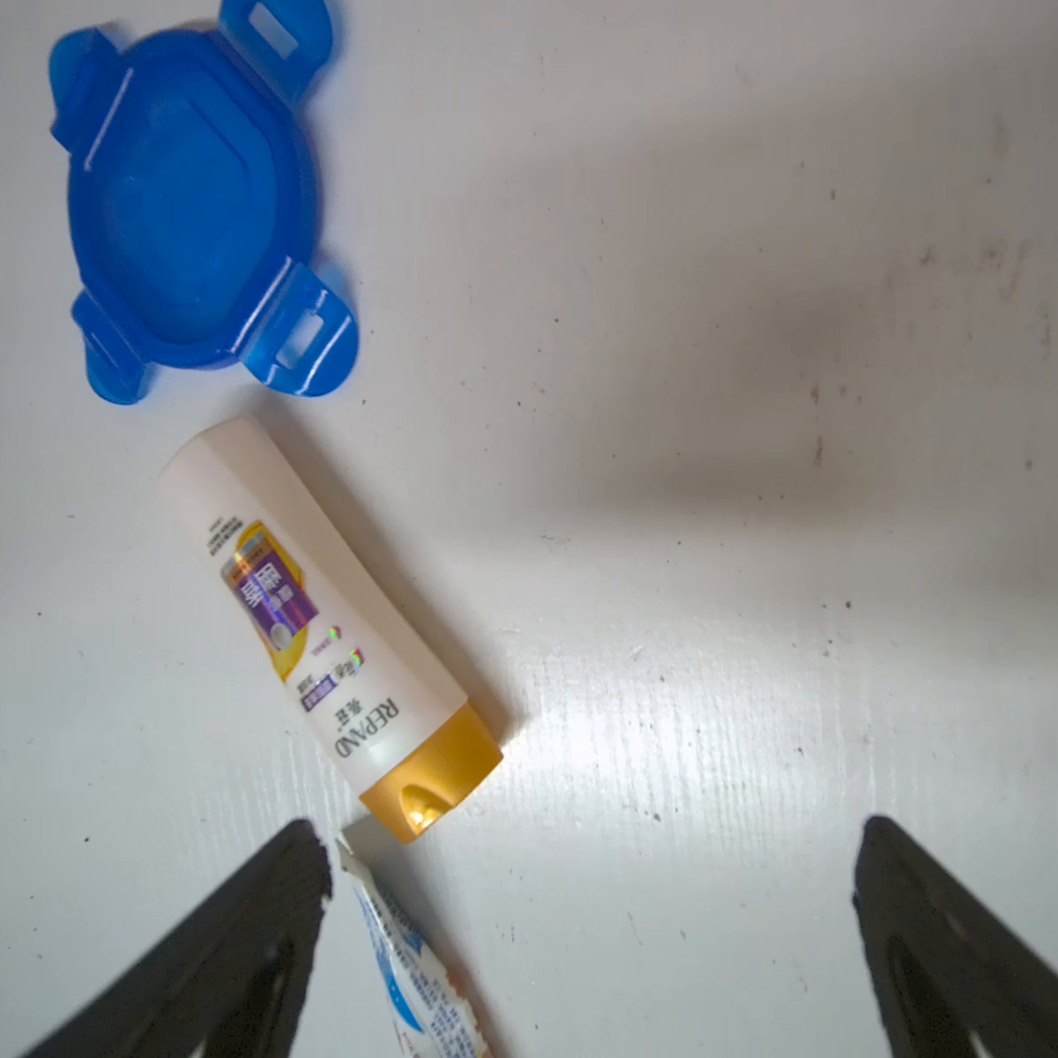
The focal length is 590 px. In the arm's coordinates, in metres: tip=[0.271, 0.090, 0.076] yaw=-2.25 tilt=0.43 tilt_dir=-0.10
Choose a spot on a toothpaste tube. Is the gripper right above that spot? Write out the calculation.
Toothpaste tube: at (416, 972)
Going straight down, the gripper lands at: (644, 685)
Gap right in the image ≈ -0.070 m
Gap up in the image ≈ -0.093 m
Image right, in the arm's axes = (cos(yaw), sin(yaw)) = (cos(-2.25), sin(-2.25)) = (-0.628, -0.778)
Image up, in the arm's axes = (-sin(yaw), cos(yaw)) = (0.778, -0.628)
Move = gap right × image right + gap up × image up = -0.070 × (-0.628, -0.778) + (-0.093) × (0.778, -0.628) = (-0.028, 0.113) m
New position = tip + move = (0.271, 0.090) + (-0.028, 0.113) = (0.243, 0.203) m
Distance to move = √((-0.028)² + 0.113²) = 0.116 m
Lined up (within 0.02 m)? 0.116 ≥ 0.02, so no
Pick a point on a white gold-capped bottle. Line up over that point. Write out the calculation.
White gold-capped bottle: at (324, 623)
Going straight down, the gripper lands at: (644, 685)
Gap right in the image ≈ -0.087 m
Gap up in the image ≈ 0.015 m
Image right, in the arm's axes = (cos(yaw), sin(yaw)) = (cos(-2.25), sin(-2.25)) = (-0.628, -0.778)
Image up, in the arm's axes = (-sin(yaw), cos(yaw)) = (0.778, -0.628)
Move = gap right × image right + gap up × image up = -0.087 × (-0.628, -0.778) + 0.015 × (0.778, -0.628) = (0.066, 0.058) m
New position = tip + move = (0.271, 0.090) + (0.066, 0.058) = (0.337, 0.148) m
Distance to move = √(0.066² + 0.058²) = 0.088 m
Lined up to begin with (within 0.02 m)? 0.088 ≥ 0.02, so no
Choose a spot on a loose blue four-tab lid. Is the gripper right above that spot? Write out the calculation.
Loose blue four-tab lid: at (186, 197)
Going straight down, the gripper lands at: (644, 685)
Gap right in the image ≈ -0.136 m
Gap up in the image ≈ 0.128 m
Image right, in the arm's axes = (cos(yaw), sin(yaw)) = (cos(-2.25), sin(-2.25)) = (-0.628, -0.778)
Image up, in the arm's axes = (-sin(yaw), cos(yaw)) = (0.778, -0.628)
Move = gap right × image right + gap up × image up = -0.136 × (-0.628, -0.778) + 0.128 × (0.778, -0.628) = (0.185, 0.025) m
New position = tip + move = (0.271, 0.090) + (0.185, 0.025) = (0.456, 0.115) m
Distance to move = √(0.185² + 0.025²) = 0.187 m
Lined up (within 0.02 m)? 0.187 ≥ 0.02, so no
